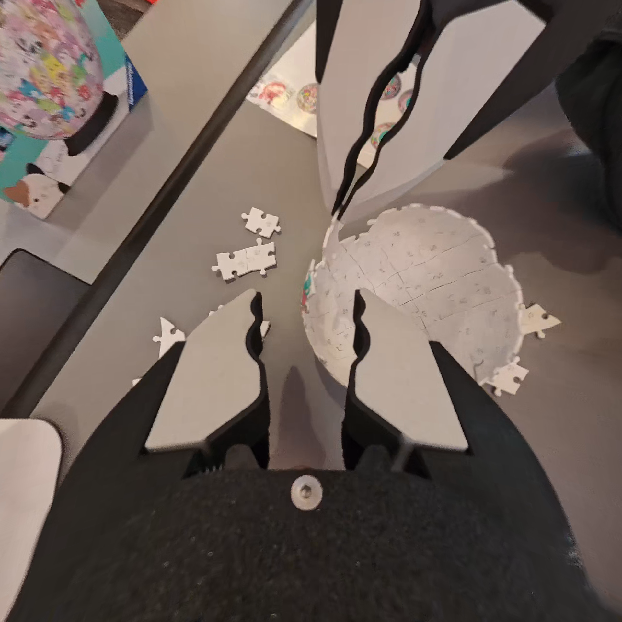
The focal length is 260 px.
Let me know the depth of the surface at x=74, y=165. 27.2 centimeters
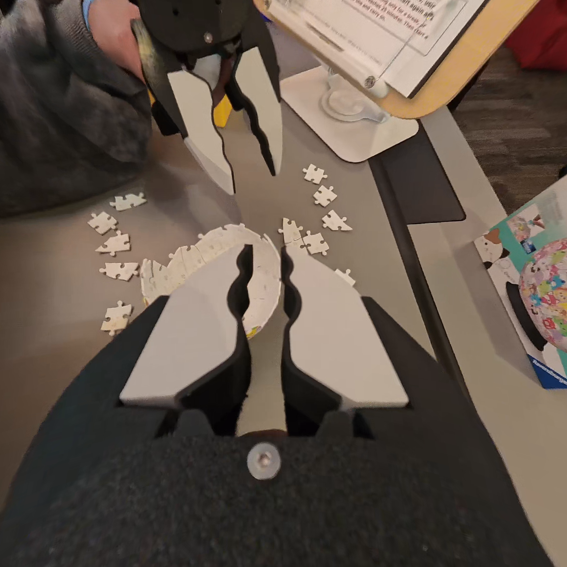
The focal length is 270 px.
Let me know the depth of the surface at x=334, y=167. 42.5 centimeters
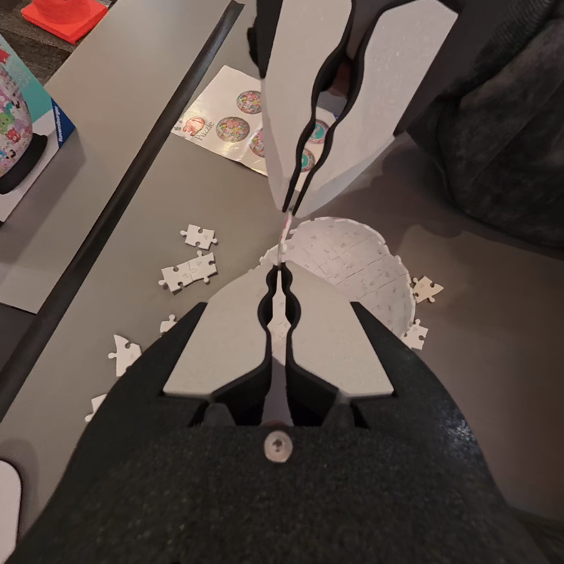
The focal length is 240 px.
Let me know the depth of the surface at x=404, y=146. 34.2 centimeters
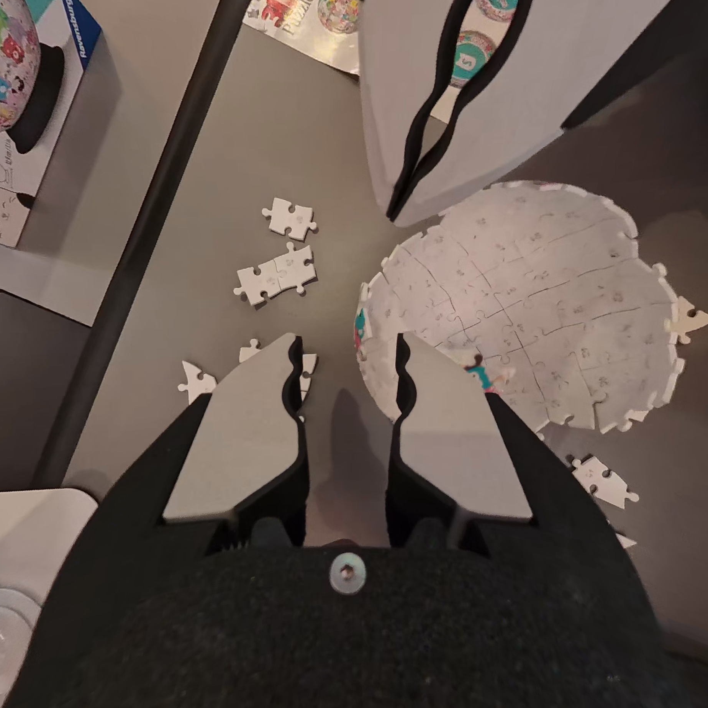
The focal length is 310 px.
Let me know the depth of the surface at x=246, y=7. 24.3 centimeters
